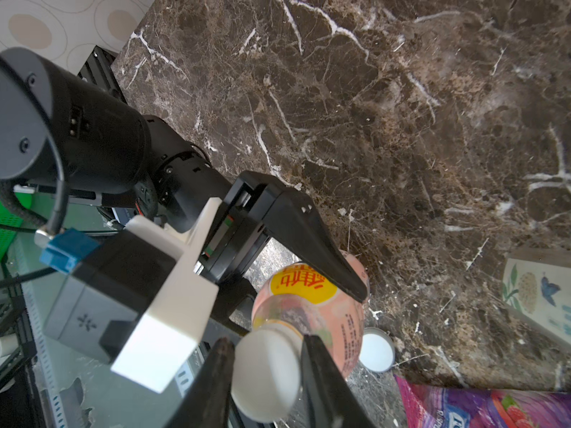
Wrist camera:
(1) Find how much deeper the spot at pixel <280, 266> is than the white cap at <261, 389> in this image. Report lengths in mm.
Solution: The spot at pixel <280, 266> is farther from the camera than the white cap at <261, 389> by 230 millimeters.
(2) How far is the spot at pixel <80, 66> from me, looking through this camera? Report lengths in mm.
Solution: In this image, the depth of the spot at pixel <80, 66> is roughly 495 millimeters.
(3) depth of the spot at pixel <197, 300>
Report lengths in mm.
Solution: The range from the camera to the spot at pixel <197, 300> is 85 millimeters.
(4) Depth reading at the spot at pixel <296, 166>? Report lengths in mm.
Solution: The distance between the lens and the spot at pixel <296, 166> is 319 millimeters.
